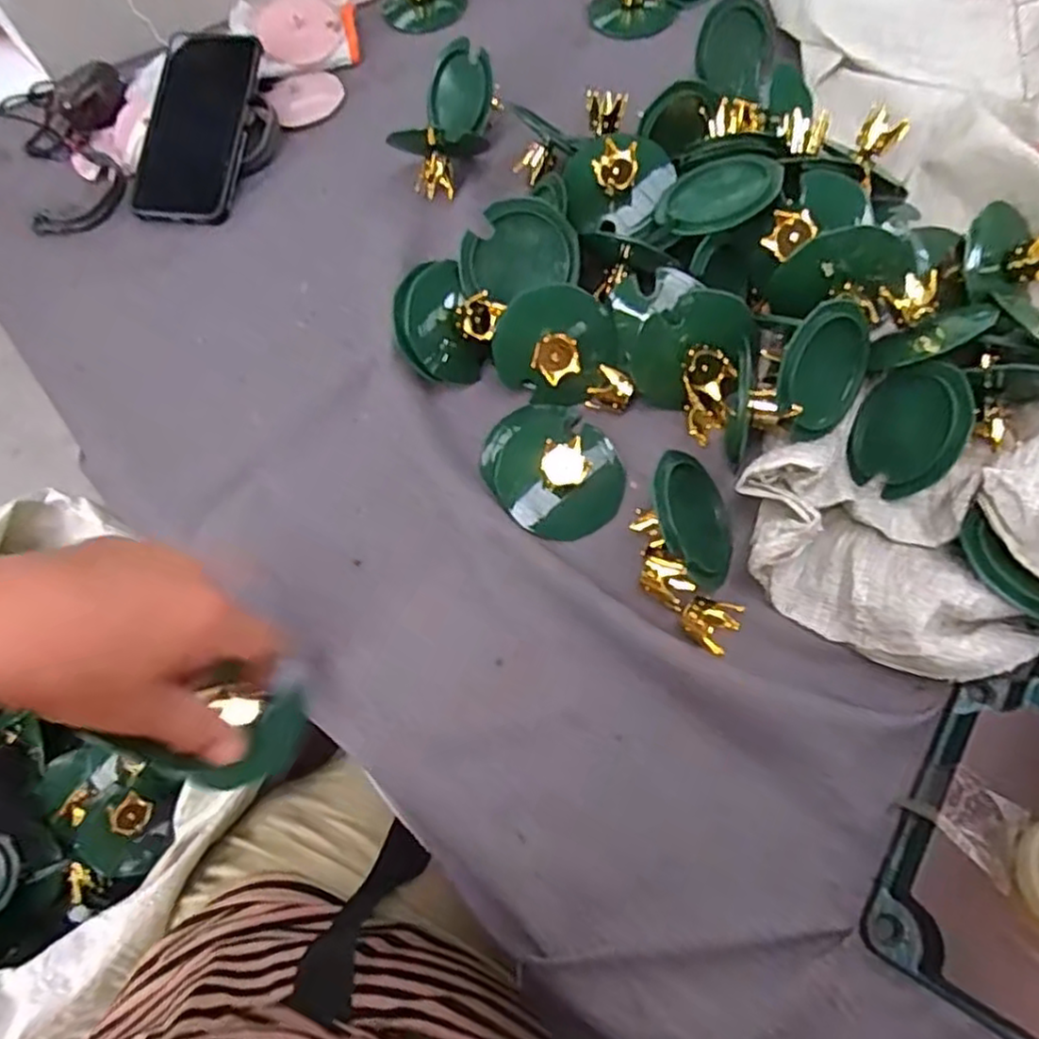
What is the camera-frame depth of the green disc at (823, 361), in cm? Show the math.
Edges: (848, 300), (802, 440)
True size across the line of sight ≈ 8.0 cm
Size in pixels = √((848 - 802)² + (440 - 300)²) = 147 px
Focal length ≈ 710 px
Depth = focal length · true size / size in pixels = 710 · 8.0 / 147 = 38.6 cm
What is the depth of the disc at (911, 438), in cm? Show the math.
Edges: (909, 365), (909, 496)
True size across the line of sight ≈ 7.1 cm
Size in pixels = 496 - 365 = 131 px
Depth = focal length · true size / size in pixels = 710 · 7.1 / 131 = 38.5 cm
